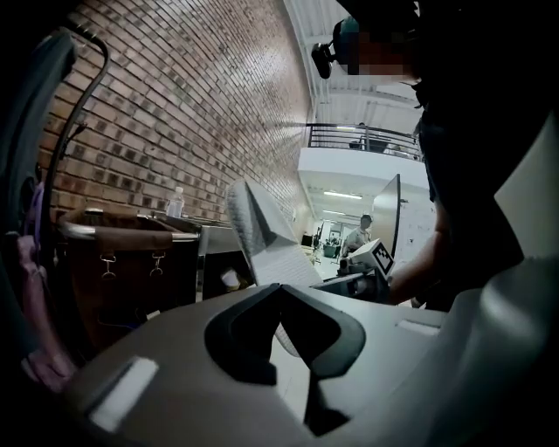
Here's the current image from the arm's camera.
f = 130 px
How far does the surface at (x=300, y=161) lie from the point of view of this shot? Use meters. ~2.866 m
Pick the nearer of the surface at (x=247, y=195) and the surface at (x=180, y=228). The surface at (x=247, y=195)
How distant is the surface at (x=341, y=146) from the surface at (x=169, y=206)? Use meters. ~3.650 m
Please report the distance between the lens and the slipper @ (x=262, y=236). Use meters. ~0.201 m
